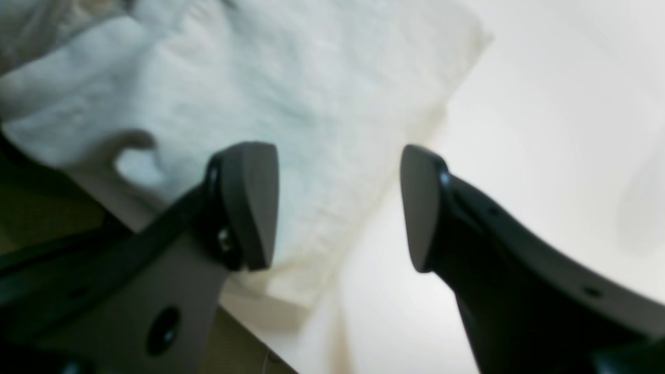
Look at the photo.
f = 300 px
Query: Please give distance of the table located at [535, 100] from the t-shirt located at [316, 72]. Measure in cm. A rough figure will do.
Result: About 20 cm.
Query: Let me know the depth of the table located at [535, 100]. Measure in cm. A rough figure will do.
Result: About 24 cm.
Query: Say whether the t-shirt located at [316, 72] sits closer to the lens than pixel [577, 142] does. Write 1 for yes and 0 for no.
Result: 1
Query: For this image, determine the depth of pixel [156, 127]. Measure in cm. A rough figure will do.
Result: About 12 cm.
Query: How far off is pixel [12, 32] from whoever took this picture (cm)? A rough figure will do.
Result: About 15 cm.
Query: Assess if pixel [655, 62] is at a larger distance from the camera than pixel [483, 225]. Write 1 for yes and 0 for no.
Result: 1
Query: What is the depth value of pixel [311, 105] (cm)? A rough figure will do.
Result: About 14 cm.
